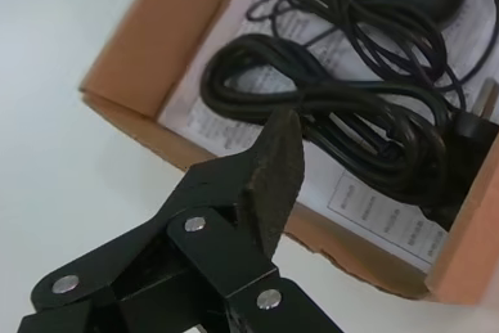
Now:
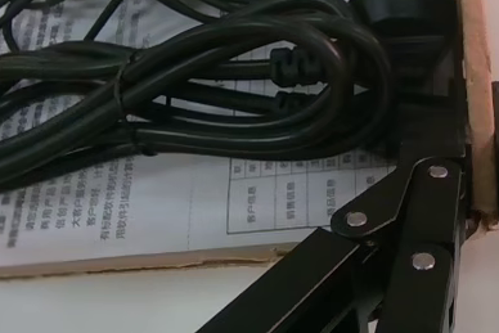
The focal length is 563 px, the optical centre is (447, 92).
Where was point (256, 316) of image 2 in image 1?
on the gripper
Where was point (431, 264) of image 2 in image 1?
on the gripper
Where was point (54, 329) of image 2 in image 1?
out of view
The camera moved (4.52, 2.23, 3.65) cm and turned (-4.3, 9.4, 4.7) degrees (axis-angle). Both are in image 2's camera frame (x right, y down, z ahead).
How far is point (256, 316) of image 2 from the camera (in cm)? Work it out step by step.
In image 1: it moves with the camera, so can't triangulate
Depth ≈ 7.8 cm
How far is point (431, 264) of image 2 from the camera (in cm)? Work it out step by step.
In image 1: it moves with the camera, so can't triangulate
Depth ≈ 8.8 cm
